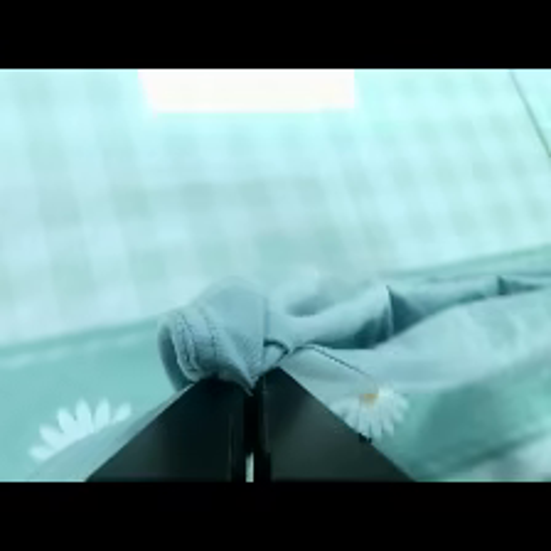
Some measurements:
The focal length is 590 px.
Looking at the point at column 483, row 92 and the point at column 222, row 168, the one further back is the point at column 483, row 92.
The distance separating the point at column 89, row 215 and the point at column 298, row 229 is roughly 247mm.
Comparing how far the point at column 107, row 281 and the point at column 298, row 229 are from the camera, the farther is the point at column 298, row 229.
